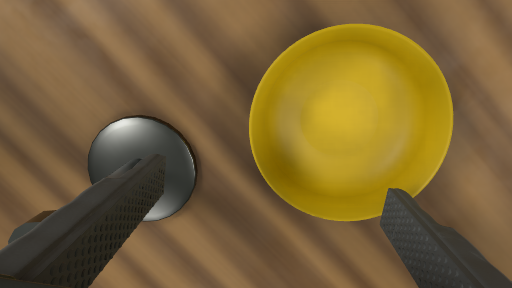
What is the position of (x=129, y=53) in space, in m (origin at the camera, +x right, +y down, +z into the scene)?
(-0.096, -0.069, 0.267)

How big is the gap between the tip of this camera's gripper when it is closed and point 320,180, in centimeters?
7.0

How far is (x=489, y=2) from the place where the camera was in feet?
0.793

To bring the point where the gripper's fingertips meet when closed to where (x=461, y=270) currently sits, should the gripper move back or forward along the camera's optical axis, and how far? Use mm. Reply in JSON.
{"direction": "back", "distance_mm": 82}

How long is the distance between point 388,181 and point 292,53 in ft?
0.378

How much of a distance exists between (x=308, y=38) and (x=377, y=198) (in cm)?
12.0

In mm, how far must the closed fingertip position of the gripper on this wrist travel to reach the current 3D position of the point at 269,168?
38

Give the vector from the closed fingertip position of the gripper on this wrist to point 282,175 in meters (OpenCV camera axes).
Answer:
(0.009, -0.005, 0.046)

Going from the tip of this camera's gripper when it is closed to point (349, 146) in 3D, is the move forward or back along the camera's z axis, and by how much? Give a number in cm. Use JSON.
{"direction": "forward", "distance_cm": 5.9}

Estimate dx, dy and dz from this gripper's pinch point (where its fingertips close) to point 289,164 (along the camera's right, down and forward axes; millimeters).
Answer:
(15, -12, 56)

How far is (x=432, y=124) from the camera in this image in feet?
0.764

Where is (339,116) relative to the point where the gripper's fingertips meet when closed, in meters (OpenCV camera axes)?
(0.051, -0.048, 0.054)

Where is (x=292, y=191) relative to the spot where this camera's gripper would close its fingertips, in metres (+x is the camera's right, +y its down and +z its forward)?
(0.015, 0.006, 0.041)

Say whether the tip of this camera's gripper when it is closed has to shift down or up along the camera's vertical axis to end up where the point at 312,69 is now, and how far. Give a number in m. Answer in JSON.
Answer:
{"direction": "up", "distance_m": 0.080}

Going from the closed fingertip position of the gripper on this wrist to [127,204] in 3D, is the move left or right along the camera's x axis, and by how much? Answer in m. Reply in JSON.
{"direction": "left", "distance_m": 0.066}

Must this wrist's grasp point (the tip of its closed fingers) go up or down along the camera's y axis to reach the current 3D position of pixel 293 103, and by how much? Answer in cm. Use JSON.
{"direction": "up", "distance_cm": 5.7}

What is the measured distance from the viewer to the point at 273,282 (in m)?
0.306

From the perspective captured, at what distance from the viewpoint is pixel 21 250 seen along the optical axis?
0.101m

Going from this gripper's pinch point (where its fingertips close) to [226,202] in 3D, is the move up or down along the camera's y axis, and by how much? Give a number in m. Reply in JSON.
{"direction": "down", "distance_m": 0.021}

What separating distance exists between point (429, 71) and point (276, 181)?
120mm
